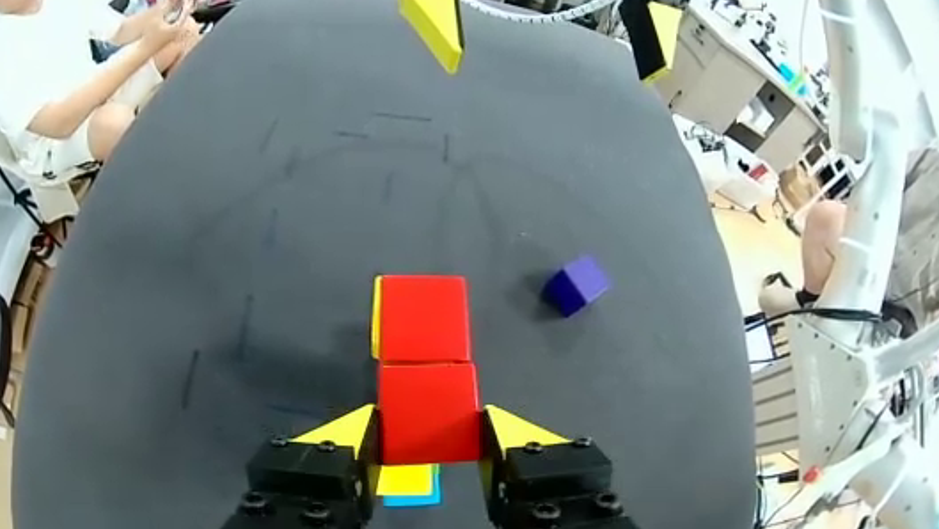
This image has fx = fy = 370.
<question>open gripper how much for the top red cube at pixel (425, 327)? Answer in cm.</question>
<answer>around 2.8cm</answer>
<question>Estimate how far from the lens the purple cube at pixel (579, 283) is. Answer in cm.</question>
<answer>around 24.8cm</answer>
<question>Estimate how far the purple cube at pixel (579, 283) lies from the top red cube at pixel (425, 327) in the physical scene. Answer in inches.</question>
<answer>around 6.6in</answer>
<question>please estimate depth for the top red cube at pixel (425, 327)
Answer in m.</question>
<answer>around 0.118m</answer>
